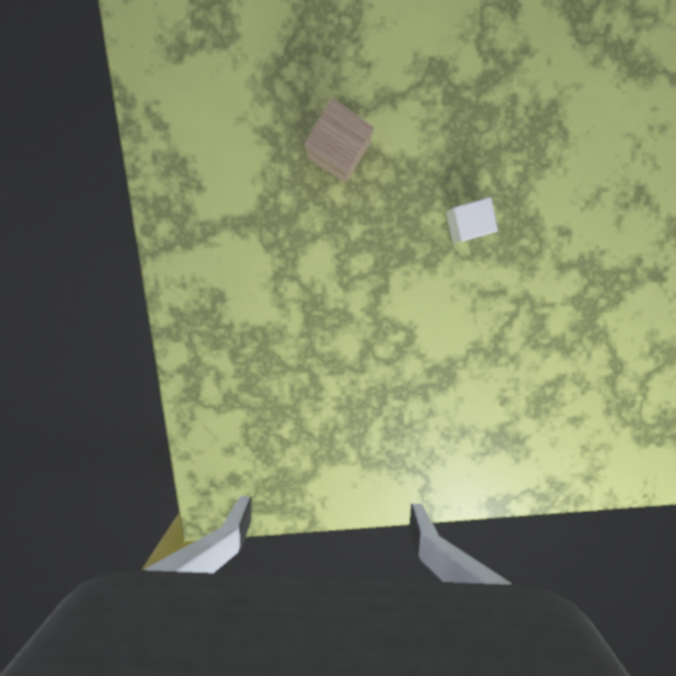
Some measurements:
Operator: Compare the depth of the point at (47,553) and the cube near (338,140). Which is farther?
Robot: The point at (47,553) sits farther back.
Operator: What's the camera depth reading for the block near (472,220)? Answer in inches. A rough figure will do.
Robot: That's 13 inches.
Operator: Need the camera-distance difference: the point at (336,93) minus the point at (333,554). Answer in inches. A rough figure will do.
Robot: Around -30 inches, I think.
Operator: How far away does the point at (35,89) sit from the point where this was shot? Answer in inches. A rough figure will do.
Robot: I'd say 36 inches.
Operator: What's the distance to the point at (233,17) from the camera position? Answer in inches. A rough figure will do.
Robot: The point at (233,17) sits about 13 inches away.
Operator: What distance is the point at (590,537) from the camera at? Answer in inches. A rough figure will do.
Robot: The camera is 44 inches from the point at (590,537).
